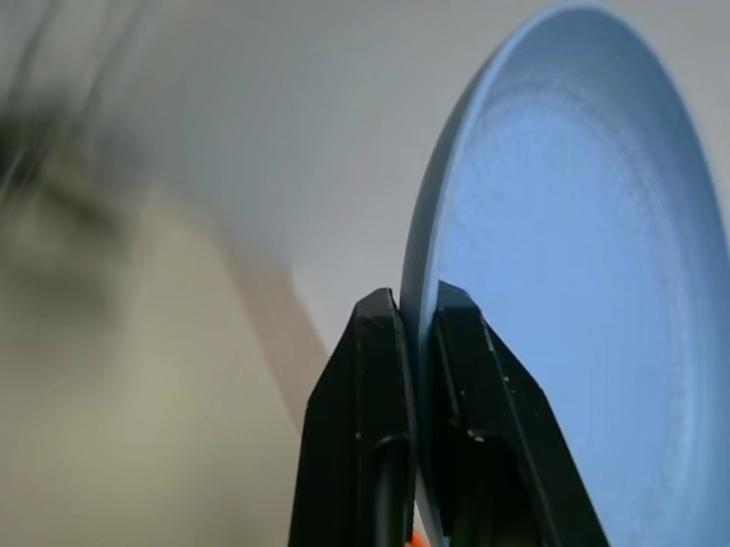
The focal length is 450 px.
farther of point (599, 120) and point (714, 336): point (714, 336)
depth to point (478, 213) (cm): 13
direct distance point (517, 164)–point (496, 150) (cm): 1
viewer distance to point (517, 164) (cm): 14
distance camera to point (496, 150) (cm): 13
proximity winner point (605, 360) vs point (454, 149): point (454, 149)
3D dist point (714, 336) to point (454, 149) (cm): 18
